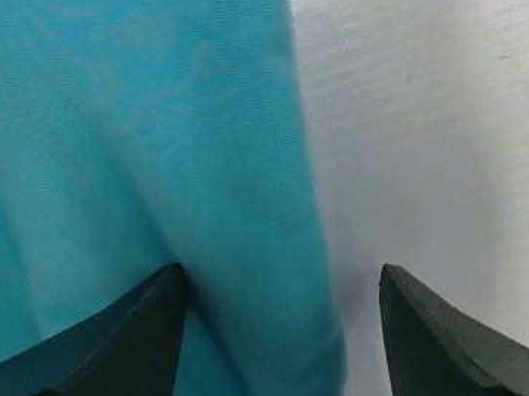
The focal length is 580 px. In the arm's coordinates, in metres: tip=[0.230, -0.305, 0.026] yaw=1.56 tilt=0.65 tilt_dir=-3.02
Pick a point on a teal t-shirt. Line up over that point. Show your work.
Teal t-shirt: at (80, 72)
Where the gripper would land: (274, 283)
Gap right in the image ≈ -0.043 m
Gap up in the image ≈ 0.054 m
Image right, in the arm's axes = (cos(yaw), sin(yaw)) = (cos(1.56), sin(1.56)) = (0.011, 1.000)
Image up, in the arm's axes = (-sin(yaw), cos(yaw)) = (-1.000, 0.011)
Move = gap right · image right + gap up · image up = -0.043 · (0.011, 1.000) + 0.054 · (-1.000, 0.011) = (-0.054, -0.042) m
New position = tip + move = (0.230, -0.305) + (-0.054, -0.042) = (0.176, -0.347) m
Distance to move = √((-0.054)² + (-0.042)²) = 0.068 m
Lined up before the move (within 0.02 m)? 0.068 ≥ 0.02, so no
